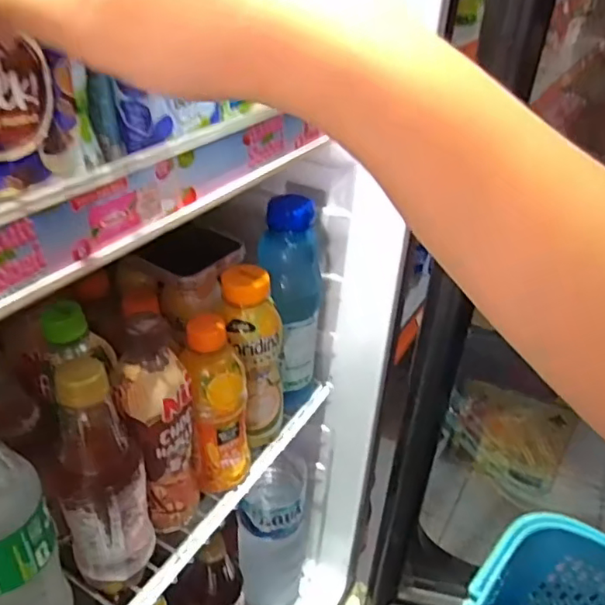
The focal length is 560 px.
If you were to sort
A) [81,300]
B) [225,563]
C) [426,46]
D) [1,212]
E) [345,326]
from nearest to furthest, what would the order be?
[426,46]
[1,212]
[81,300]
[345,326]
[225,563]

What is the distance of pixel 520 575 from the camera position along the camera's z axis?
686 millimetres

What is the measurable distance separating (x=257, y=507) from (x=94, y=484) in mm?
348

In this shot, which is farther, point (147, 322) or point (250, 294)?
point (250, 294)

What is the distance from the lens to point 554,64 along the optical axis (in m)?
2.33

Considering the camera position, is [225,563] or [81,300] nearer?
[81,300]

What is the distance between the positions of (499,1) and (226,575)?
616 millimetres

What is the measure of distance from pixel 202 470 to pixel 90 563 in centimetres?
11.7

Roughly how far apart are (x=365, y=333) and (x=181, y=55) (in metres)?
0.43

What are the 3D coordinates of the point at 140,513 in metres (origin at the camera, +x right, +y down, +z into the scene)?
(-0.114, 0.148, 0.377)

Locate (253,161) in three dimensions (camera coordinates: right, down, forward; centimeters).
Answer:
(-3.0, -8.5, 34.2)

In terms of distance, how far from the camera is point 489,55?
391 millimetres

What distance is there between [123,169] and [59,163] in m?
0.03

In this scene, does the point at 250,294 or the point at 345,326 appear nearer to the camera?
the point at 250,294

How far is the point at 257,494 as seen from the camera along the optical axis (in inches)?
25.64

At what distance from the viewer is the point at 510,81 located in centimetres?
39.2

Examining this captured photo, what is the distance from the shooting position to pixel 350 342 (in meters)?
0.58

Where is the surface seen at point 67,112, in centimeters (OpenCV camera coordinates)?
(-10.9, -8.7, 25.7)

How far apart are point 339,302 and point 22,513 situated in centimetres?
34.7

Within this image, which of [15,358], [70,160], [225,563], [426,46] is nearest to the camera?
[426,46]

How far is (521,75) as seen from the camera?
39.2cm

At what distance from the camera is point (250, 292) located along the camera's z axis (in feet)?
1.46

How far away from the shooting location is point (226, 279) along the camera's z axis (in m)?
0.46
